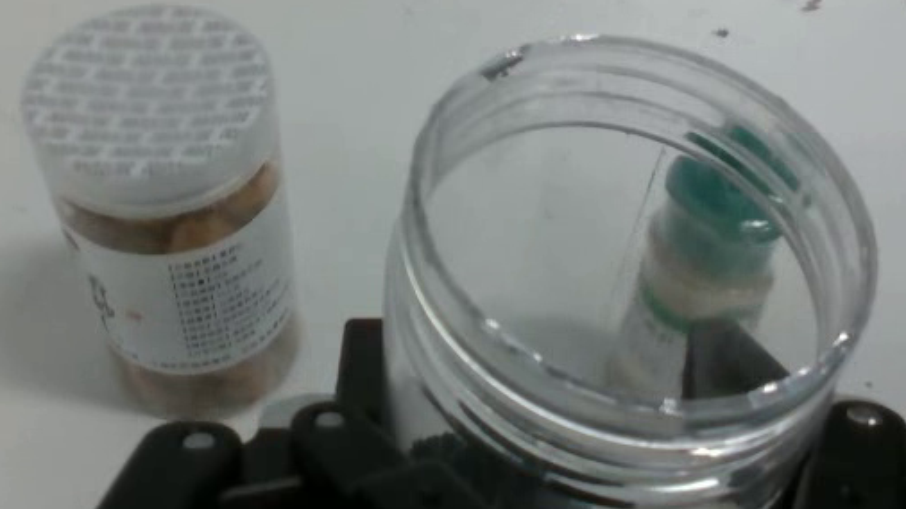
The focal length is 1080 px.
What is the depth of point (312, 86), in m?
0.447
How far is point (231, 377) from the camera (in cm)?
33.4
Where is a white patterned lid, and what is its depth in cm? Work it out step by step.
Position in the image: (145, 104)
Edge pixels: (29, 135), (271, 86)
Size in the image = sqrt((271 - 29)^2 + (135 - 86)^2) = 247 px
Actual size: about 6.1 cm
Depth = focal length * actual size / size in the image = 1080 * 6.1 / 247 = 26.7 cm
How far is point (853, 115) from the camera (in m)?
0.434
